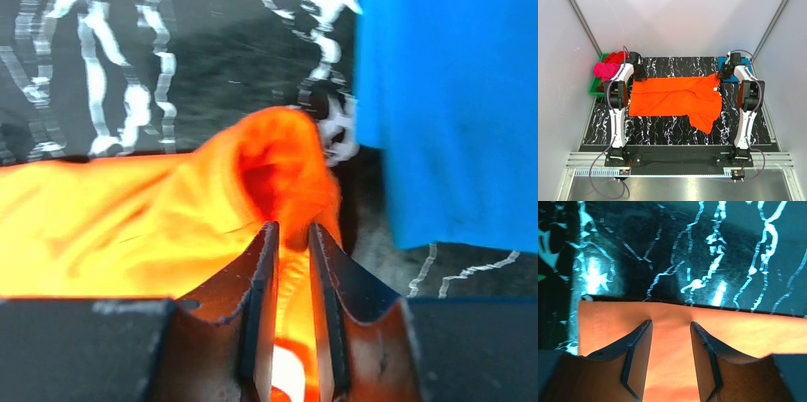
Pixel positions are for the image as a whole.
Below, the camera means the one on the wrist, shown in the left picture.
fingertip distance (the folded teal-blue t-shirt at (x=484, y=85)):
0.08 m
